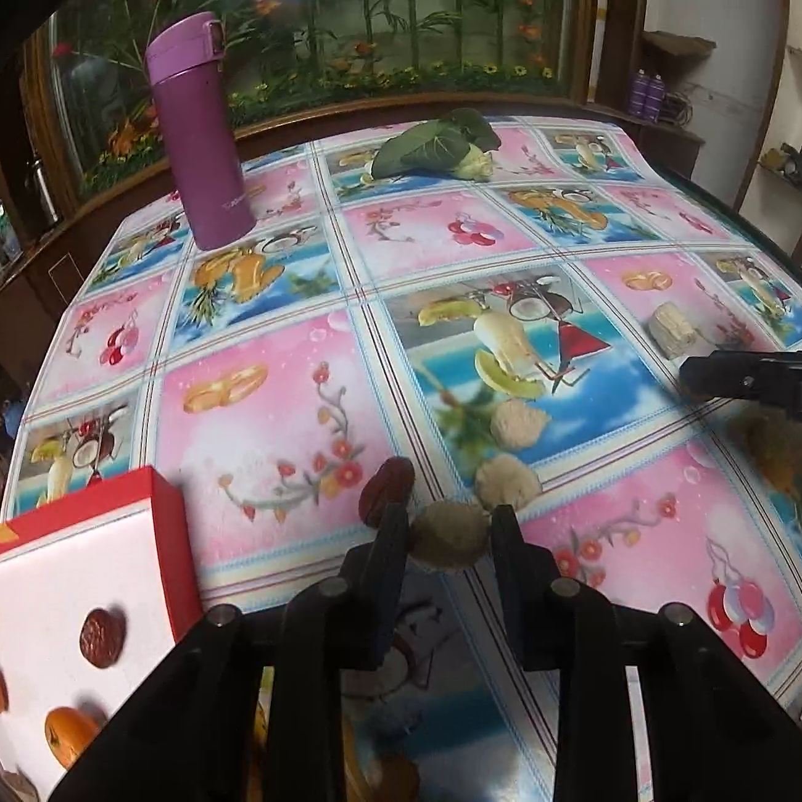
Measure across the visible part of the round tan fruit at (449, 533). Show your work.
Real size ≈ 2.4 cm
Endpoints: (448, 570), (451, 499)
Apparent size = √((451 − 448)² + (570 − 499)²) = 71 px
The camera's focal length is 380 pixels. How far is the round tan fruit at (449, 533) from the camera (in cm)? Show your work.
Distance from the camera = focal length × real size / apparent size = 380 × 2.4 / 71 = 12.8 cm
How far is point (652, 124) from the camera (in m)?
0.952
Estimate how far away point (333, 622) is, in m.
0.067
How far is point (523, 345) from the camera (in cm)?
20.0
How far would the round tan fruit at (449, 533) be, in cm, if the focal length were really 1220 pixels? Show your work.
Distance from the camera = focal length × real size / apparent size = 1220 × 2.4 / 71 = 41.2 cm
